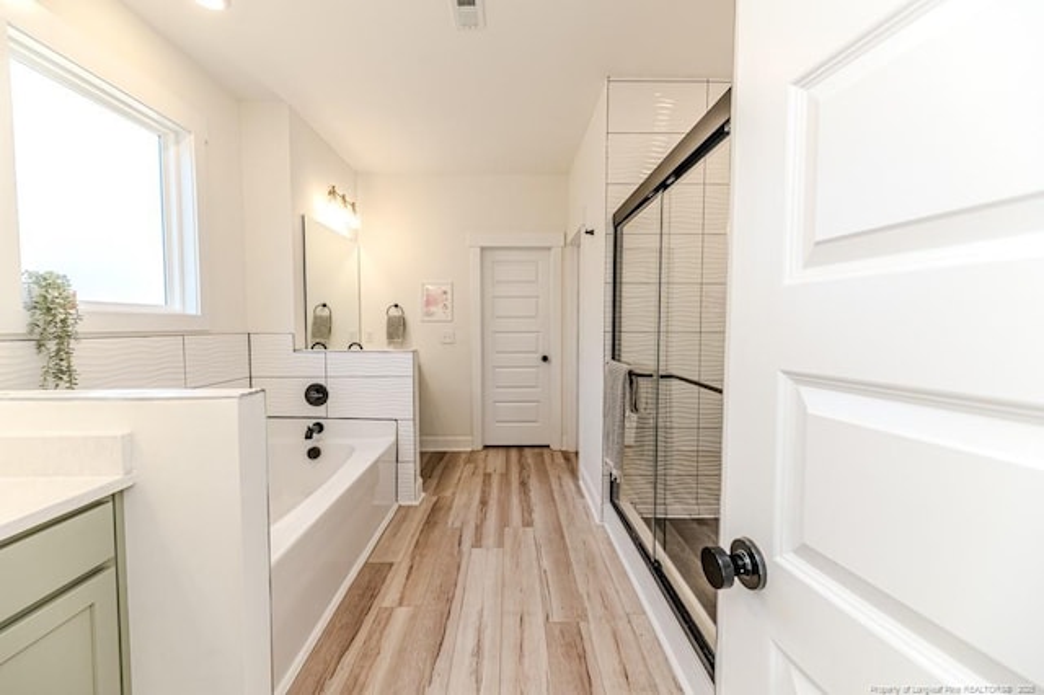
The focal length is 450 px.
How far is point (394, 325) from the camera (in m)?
4.01
